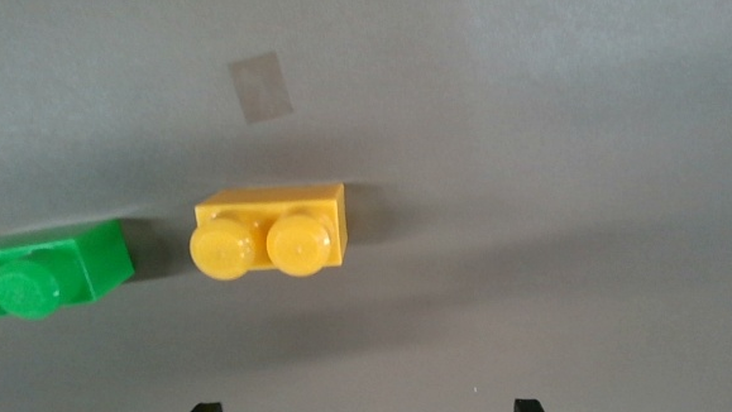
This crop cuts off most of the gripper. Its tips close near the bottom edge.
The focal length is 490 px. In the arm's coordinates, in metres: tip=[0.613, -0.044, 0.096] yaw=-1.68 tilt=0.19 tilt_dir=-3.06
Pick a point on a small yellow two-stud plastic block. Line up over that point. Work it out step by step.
Small yellow two-stud plastic block: at (290, 231)
Going straight down, the gripper lands at: (375, 290)
Offset right in the image ≈ -0.032 m
Offset up in the image ≈ 0.048 m
Image right, in the arm's axes = (cos(yaw), sin(yaw)) = (cos(-1.68), sin(-1.68)) = (-0.109, -0.994)
Image up, in the arm's axes = (-sin(yaw), cos(yaw)) = (0.994, -0.109)
Move = offset right * image right + offset up * image up = -0.032 * (-0.109, -0.994) + 0.048 * (0.994, -0.109) = (0.051, 0.027) m
Goal = tip + move = (0.613, -0.044) + (0.051, 0.027) = (0.664, -0.017) m
Distance to move = sqrt(0.051^2 + 0.027^2) = 0.058 m
Lined up before the move (within 0.02 m)? 0.058 >= 0.02, so no
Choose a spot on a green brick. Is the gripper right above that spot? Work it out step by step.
Green brick: at (51, 269)
Going straight down, the gripper lands at: (375, 290)
Offset right in the image ≈ -0.133 m
Offset up in the image ≈ 0.035 m
Image right, in the arm's axes = (cos(yaw), sin(yaw)) = (cos(-1.68), sin(-1.68)) = (-0.109, -0.994)
Image up, in the arm's axes = (-sin(yaw), cos(yaw)) = (0.994, -0.109)
Move = offset right * image right + offset up * image up = -0.133 * (-0.109, -0.994) + 0.035 * (0.994, -0.109) = (0.049, 0.128) m
Goal = tip + move = (0.613, -0.044) + (0.049, 0.128) = (0.662, 0.084) m
Distance to move = sqrt(0.049^2 + 0.128^2) = 0.137 m
Lined up (within 0.02 m)? 0.137 >= 0.02, so no
